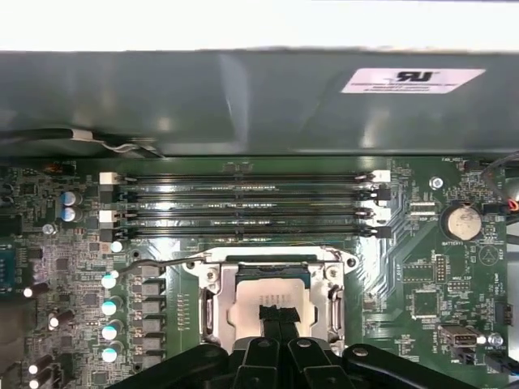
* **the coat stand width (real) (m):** not in view
* **small flat square cpu in frame:** Y
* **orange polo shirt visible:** N
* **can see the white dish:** N
* **the round silver coin battery aperture needed (m):** 0.02
* **green motherboard (x, y):** x=405, y=267
